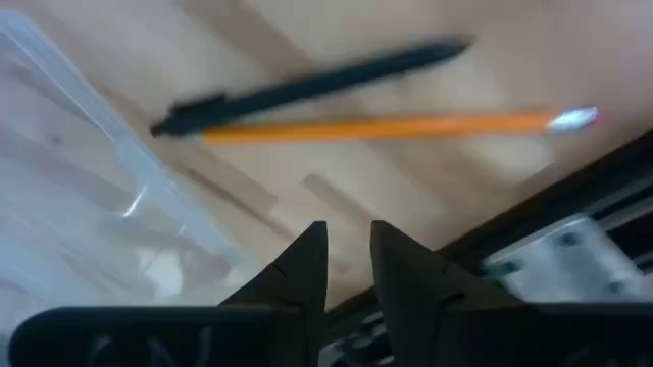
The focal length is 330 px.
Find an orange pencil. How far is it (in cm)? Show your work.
Location: (378, 128)
Edge pixels: (202, 135), (594, 119)
Span in the image = √((594 - 202)² + (135 - 119)²) = 392 px
Real span ≈ 18.3 cm
Distance from the camera = focal length × real span / span in the image = 330 × 18.3 / 392 = 15.4 cm
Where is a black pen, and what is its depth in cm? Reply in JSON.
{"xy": [305, 84], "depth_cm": 14.3}
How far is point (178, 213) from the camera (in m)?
0.201
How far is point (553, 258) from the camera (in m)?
0.173
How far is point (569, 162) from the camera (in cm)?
16.1
